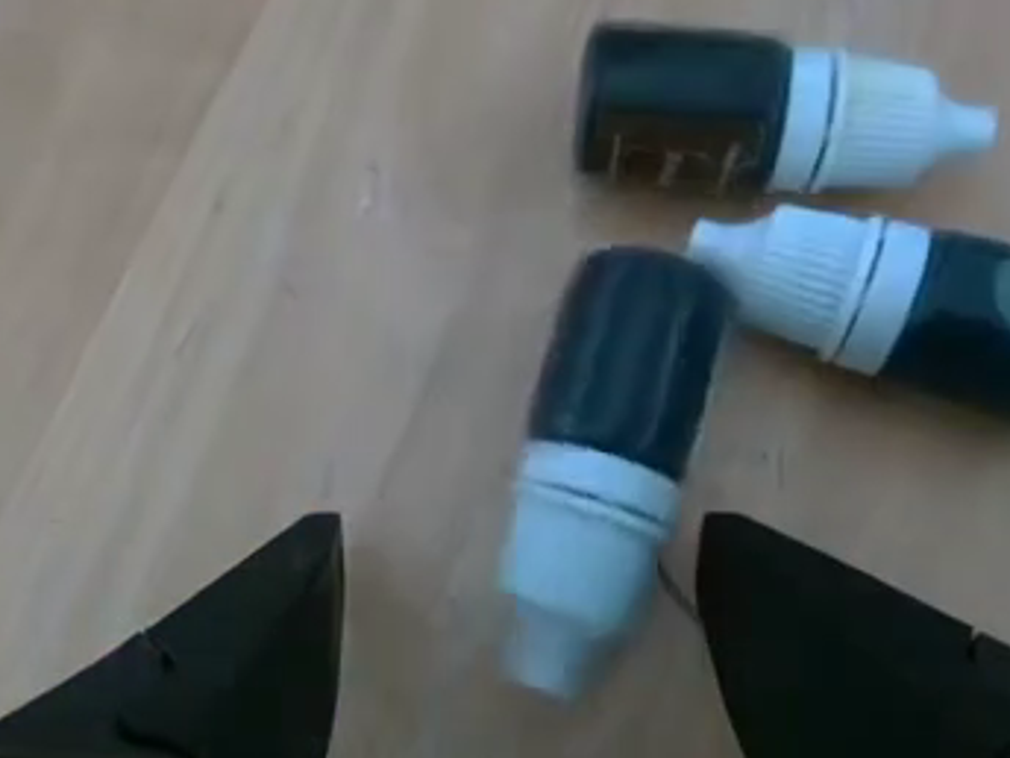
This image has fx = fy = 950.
1. how wide the small dropper bottle at column 629, row 368 is?
Roughly 1.7cm
2. Estimate the actual length of the small dropper bottle at column 629, row 368.
Roughly 5.0cm
